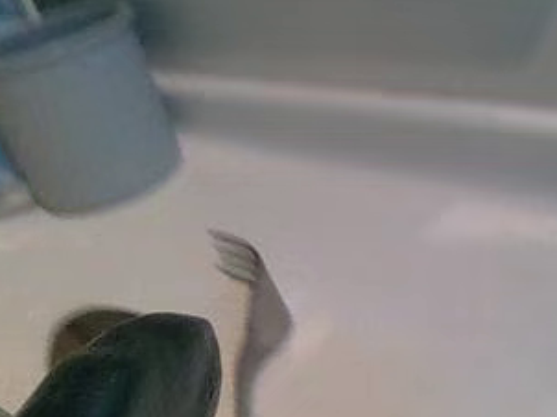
farther one between the spot at pixel (x=489, y=98) and the spot at pixel (x=146, y=358): the spot at pixel (x=489, y=98)
the spot at pixel (x=56, y=238) depth estimate: 40 centimeters
further back: the spot at pixel (x=166, y=159) or the spot at pixel (x=526, y=237): the spot at pixel (x=166, y=159)
farther one between the spot at pixel (x=436, y=371) and the spot at pixel (x=148, y=166): the spot at pixel (x=148, y=166)
the spot at pixel (x=489, y=98) to the spot at pixel (x=526, y=237) straight line: 6 centimeters
